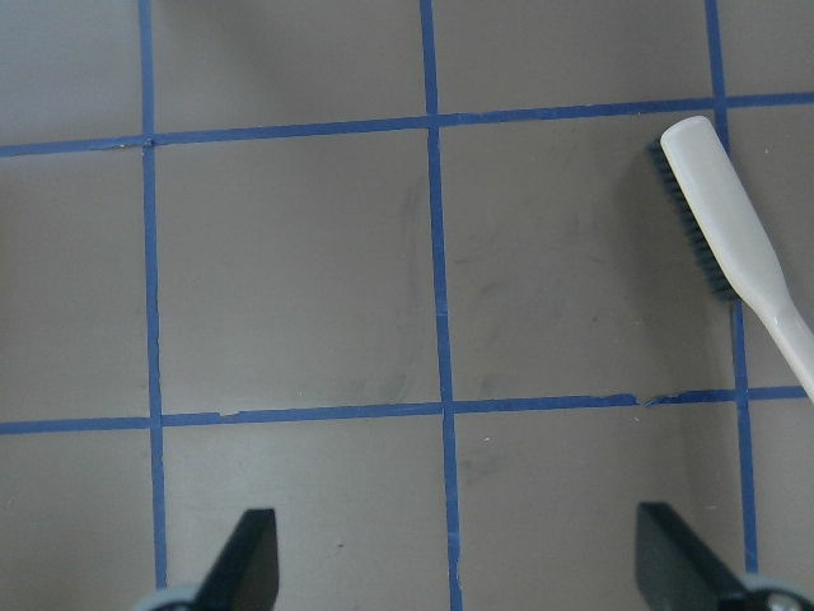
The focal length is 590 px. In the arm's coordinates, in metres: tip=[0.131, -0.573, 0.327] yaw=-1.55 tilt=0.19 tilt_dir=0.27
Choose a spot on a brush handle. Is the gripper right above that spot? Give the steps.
Brush handle: at (790, 331)
Where the gripper would land: (446, 411)
Offset right in the picture ≈ 0.246 m
Offset up in the picture ≈ 0.059 m
Picture right, in the arm's axes = (cos(yaw), sin(yaw)) = (cos(-1.55), sin(-1.55)) = (0.021, -1.000)
Picture up, in the arm's axes = (-sin(yaw), cos(yaw)) = (1.000, 0.021)
Move = offset right × picture right + offset up × picture up = 0.246 × (0.021, -1.000) + 0.059 × (1.000, 0.021) = (0.064, -0.245) m
Target = tip + move = (0.131, -0.573) + (0.064, -0.245) = (0.195, -0.818) m
Length of the move = √(0.064² + (-0.245)²) = 0.253 m
Lined up (within 0.02 m)? 0.253 ≥ 0.02, so no
